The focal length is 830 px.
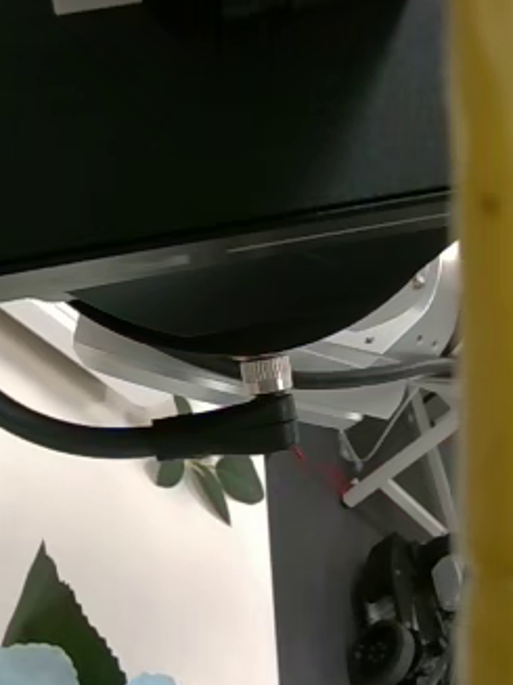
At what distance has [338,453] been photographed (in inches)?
126.16

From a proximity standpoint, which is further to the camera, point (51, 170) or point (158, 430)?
point (158, 430)

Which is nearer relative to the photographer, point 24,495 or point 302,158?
point 302,158

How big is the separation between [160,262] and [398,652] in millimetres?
2269

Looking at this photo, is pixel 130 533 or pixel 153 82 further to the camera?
pixel 130 533

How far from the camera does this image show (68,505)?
0.53 meters

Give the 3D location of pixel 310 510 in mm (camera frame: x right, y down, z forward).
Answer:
(182, 562, 2702)

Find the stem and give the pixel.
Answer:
[503,386]

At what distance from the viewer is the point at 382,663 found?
2.15m

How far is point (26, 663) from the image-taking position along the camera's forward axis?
33.1 cm

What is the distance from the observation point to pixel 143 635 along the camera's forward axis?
0.50 m

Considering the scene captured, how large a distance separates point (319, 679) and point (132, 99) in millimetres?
2190

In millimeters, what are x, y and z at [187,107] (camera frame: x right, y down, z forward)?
(-6, -19, 70)

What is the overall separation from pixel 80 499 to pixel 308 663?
170.8 centimetres

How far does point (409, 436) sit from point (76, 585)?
3160 mm

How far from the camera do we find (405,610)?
228.1 cm

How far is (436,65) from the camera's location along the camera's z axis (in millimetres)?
71

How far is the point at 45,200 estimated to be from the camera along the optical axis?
69 mm
